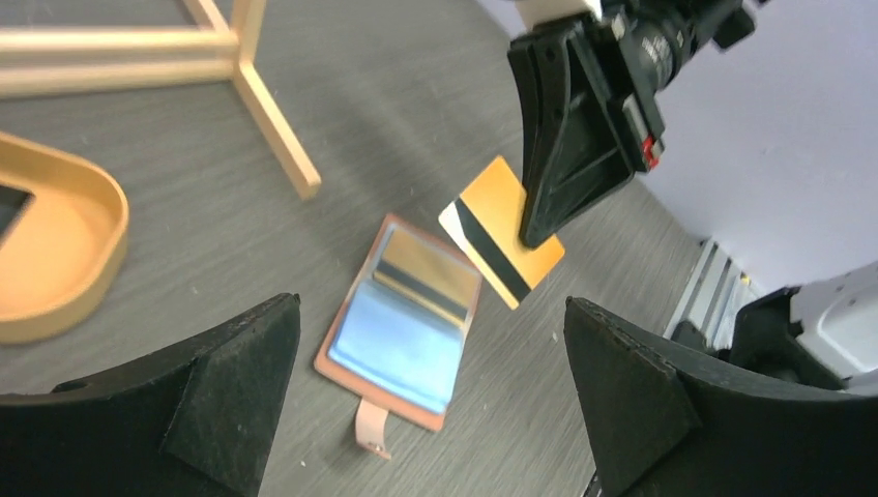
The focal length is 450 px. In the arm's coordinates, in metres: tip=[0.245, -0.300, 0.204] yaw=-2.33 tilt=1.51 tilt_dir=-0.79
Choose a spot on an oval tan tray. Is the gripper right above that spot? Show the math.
Oval tan tray: at (65, 240)
Where the gripper would land: (300, 432)
Offset right in the image: about -0.160 m
Offset up in the image: about 0.089 m
Image right, in the arm's axes = (cos(yaw), sin(yaw)) = (cos(-2.33), sin(-2.33)) = (-0.688, -0.725)
Image up, in the arm's axes = (-sin(yaw), cos(yaw)) = (0.725, -0.688)
Move = offset right * image right + offset up * image up = -0.160 * (-0.688, -0.725) + 0.089 * (0.725, -0.688) = (0.175, 0.055) m
Goal = tip + move = (0.245, -0.300) + (0.175, 0.055) = (0.420, -0.245) m
Length of the move = sqrt(0.175^2 + 0.055^2) = 0.183 m
Lined up (within 0.02 m)? 0.183 >= 0.02, so no
